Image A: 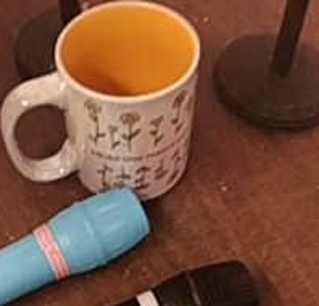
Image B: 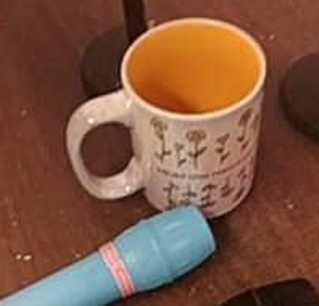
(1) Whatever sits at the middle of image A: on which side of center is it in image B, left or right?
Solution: right
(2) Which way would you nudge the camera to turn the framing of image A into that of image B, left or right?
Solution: left
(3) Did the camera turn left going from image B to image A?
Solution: no
